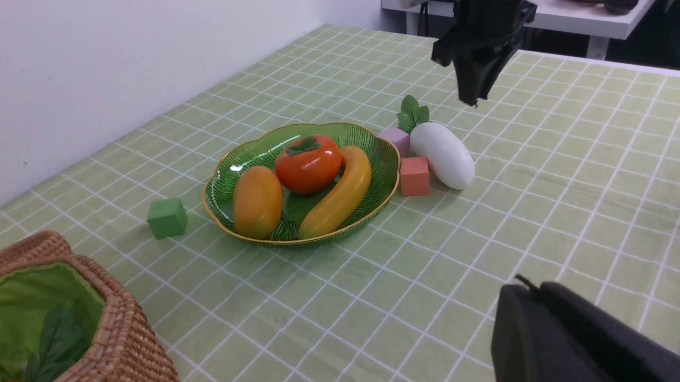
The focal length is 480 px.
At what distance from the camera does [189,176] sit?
691 mm

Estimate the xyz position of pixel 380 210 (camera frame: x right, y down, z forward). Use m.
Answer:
(0.041, 0.015, 0.536)

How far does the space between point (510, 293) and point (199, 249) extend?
50.3cm

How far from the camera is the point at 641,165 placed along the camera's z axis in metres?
0.578

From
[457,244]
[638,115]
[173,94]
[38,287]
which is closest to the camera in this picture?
[38,287]

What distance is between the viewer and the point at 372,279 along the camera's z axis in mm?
503

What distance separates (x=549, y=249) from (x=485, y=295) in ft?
0.297

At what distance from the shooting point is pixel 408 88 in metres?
0.812

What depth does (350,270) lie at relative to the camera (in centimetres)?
51.6

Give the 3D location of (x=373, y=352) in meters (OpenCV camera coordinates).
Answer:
(0.027, 0.142, 0.440)

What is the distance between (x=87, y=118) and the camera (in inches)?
29.64

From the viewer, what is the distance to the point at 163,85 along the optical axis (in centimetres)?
83.5

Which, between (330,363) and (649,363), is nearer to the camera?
(649,363)

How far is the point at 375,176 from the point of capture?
0.608 metres

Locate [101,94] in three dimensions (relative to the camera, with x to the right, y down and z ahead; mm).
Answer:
(-381, -161, 759)

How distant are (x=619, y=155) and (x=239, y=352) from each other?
505 mm

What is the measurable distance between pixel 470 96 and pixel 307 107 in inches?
13.48

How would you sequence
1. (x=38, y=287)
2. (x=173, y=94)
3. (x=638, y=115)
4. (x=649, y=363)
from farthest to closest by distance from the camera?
(x=173, y=94) → (x=638, y=115) → (x=38, y=287) → (x=649, y=363)

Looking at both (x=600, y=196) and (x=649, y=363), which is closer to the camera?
(x=649, y=363)

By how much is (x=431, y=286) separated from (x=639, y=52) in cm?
98.8

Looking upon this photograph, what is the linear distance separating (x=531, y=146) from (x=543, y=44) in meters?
0.536

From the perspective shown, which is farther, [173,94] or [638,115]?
[173,94]

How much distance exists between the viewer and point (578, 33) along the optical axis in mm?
977
